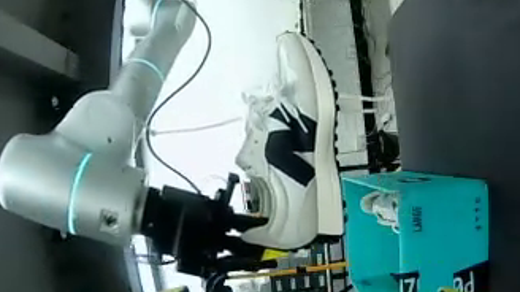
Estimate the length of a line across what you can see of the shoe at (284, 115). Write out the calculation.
True size ≈ 28.0 cm
Opposite edges: (279, 37), (293, 248)
Size in pixels = sqrt((293 - 279)^2 + (248 - 37)^2) = 211 px
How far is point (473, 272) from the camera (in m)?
0.469
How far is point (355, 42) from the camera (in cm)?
333.1
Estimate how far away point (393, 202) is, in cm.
64.0
